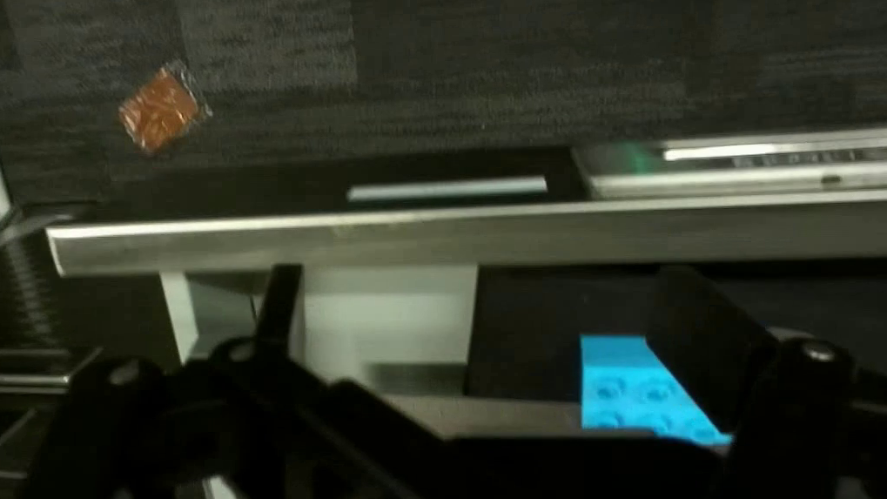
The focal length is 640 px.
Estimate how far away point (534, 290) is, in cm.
25.1
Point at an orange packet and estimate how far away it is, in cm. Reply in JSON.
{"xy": [162, 110], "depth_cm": 115.1}
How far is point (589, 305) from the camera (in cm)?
24.8
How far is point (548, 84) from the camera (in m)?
1.01
